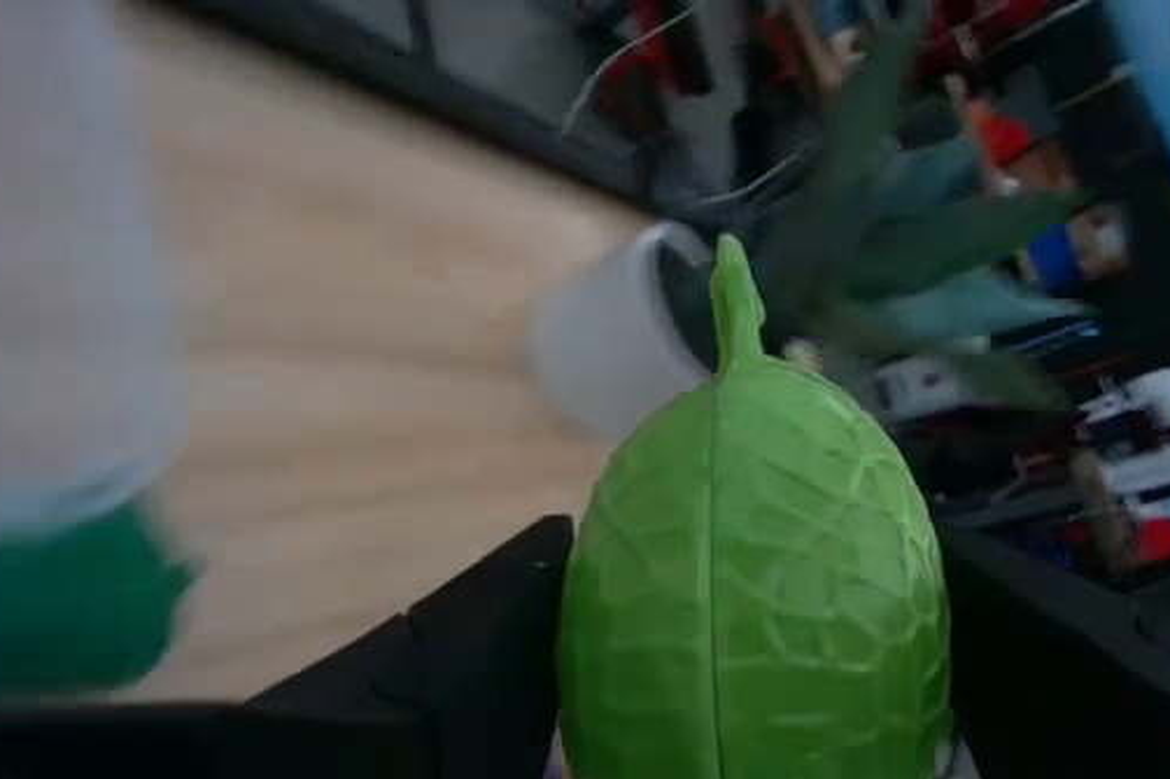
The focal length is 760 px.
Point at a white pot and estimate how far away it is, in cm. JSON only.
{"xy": [614, 360], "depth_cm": 36.9}
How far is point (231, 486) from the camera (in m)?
0.23
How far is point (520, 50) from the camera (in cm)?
236.2
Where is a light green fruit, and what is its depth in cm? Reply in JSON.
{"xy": [753, 619], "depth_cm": 7.8}
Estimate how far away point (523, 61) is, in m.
2.35
